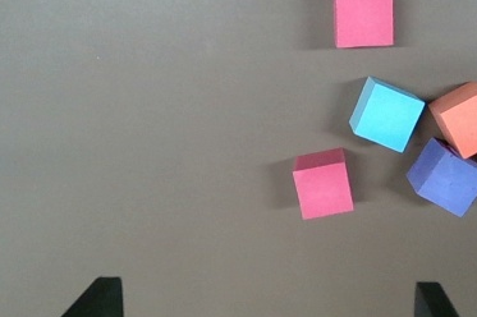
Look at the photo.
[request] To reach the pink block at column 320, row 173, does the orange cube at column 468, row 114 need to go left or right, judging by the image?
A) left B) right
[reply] A
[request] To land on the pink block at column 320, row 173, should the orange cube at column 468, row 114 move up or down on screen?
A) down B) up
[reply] A
